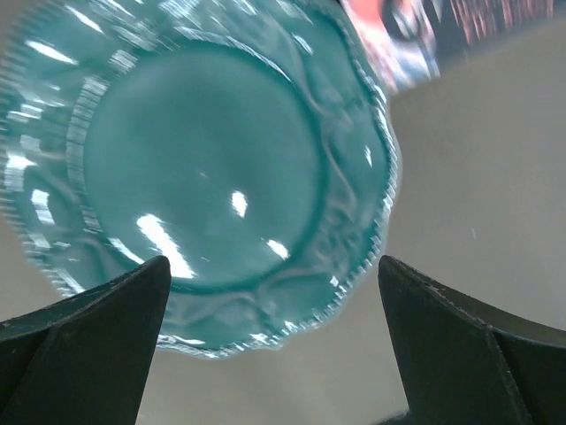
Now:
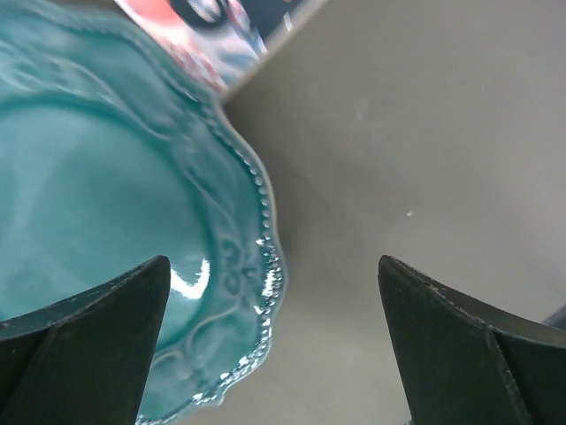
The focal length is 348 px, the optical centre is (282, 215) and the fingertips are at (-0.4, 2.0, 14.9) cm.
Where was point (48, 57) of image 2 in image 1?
[261, 14]
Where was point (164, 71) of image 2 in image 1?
[356, 59]
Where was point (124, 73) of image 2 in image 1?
[320, 50]
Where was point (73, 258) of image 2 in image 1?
[194, 186]
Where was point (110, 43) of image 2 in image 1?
[322, 23]
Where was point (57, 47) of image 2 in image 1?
[275, 10]
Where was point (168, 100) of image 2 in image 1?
[345, 82]
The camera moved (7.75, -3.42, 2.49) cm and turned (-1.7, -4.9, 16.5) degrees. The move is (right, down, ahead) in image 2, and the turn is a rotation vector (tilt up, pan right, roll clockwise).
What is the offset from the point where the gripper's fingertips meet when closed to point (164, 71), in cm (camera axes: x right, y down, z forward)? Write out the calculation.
Match in image 1: (356, 59)
Lens distortion: small
Without the rotation = (356, 59) rotated by (1.7, 4.9, -16.5) degrees = (338, 24)
Disparity in x = 338 − 164 = 174 px
Pixels from centre = 338 − 282 = 56 px
Depth = (focal length × move right − pixels from centre × move ahead) ÷ disparity = (348 × 7.75 − 56 × 2.49) ÷ 174 = (2697 − 139.44) ÷ 174 = 2557.56 ÷ 174 = 14.7 cm
Right of the camera = (x − centre x) × depth ÷ focal length = (164 − 282) × 14.7 ÷ 348 = -5.0 cm
Down from the camera = (y − centre y) × depth ÷ focal length = (71 − 215) × 14.7 ÷ 348 = -6.1 cm
Offset = (right, down, depth) − fingertips = (-5.0, -6.1, 14.7) − (-0.4, 2.0, 14.9) = (-4.6, -8.1, -0.2) cm
Between the fingers? no
